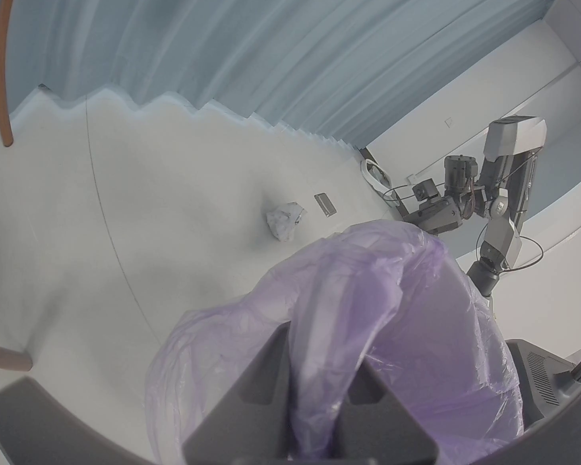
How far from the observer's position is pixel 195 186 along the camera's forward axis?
519 mm

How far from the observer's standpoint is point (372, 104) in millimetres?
1212

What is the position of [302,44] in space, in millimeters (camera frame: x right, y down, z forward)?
(31, -641, 542)

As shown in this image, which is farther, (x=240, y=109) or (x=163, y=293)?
(x=240, y=109)

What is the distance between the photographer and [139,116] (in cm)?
46.4

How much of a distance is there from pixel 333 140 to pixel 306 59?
0.997 m

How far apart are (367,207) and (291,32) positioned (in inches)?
46.17

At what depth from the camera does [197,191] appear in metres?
0.517

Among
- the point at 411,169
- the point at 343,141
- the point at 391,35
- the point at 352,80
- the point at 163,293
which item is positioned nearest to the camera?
the point at 163,293

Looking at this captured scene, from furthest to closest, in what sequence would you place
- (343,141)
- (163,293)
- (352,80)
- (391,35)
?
(343,141)
(352,80)
(391,35)
(163,293)

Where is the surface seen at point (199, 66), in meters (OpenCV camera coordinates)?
(-0.291, -0.506, 0.494)

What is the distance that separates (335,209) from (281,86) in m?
0.635

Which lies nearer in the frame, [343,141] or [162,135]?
[162,135]

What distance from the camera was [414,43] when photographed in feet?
2.340

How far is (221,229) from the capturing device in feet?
1.704

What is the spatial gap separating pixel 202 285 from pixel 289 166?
0.662 meters

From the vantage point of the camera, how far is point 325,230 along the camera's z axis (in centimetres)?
86.9

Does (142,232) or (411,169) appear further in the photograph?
(411,169)

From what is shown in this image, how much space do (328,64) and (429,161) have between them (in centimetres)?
171.6

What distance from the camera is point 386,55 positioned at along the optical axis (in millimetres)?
763

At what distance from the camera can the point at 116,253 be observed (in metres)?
0.322

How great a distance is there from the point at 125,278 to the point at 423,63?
174.9 centimetres

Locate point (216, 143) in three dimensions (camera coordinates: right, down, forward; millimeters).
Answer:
(-254, -297, 645)
